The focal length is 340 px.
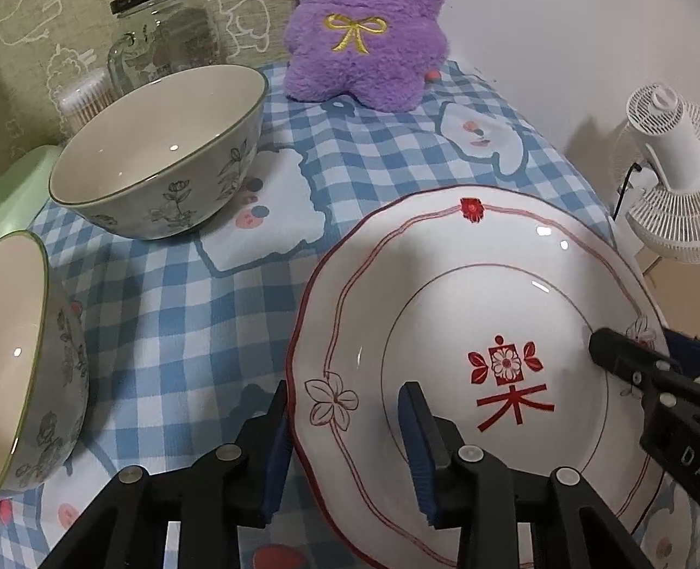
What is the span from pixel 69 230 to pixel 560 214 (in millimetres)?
325

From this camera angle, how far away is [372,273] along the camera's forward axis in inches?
5.18

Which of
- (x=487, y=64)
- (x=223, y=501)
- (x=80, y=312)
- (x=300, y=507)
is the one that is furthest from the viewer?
(x=487, y=64)

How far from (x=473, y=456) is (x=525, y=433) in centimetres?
6.6

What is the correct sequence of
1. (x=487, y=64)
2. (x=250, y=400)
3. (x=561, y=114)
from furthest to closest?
1. (x=561, y=114)
2. (x=487, y=64)
3. (x=250, y=400)

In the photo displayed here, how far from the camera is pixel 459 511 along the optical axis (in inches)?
2.44

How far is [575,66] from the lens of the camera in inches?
13.08

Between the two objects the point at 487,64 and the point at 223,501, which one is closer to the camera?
the point at 223,501

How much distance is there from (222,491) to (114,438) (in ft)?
0.338

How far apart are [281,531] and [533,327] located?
0.468ft

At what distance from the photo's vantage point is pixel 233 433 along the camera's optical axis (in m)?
0.123

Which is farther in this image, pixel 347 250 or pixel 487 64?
pixel 487 64

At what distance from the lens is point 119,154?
6.21 inches

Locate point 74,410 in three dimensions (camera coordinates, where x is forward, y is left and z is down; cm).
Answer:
(9.0, 10.7, 4.7)

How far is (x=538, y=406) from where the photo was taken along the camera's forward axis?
0.124 meters

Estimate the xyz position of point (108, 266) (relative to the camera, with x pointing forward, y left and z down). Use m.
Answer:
(0.167, 0.148, -0.013)

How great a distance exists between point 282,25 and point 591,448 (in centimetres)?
41.3

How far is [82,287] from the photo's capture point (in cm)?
15.9

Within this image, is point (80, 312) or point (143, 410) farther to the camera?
point (80, 312)

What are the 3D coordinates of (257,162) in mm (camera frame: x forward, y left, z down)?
(209, 62, -83)

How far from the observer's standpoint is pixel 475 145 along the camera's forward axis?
22.0 cm

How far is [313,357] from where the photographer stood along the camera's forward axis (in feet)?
0.365

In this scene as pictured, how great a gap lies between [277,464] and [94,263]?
0.181m
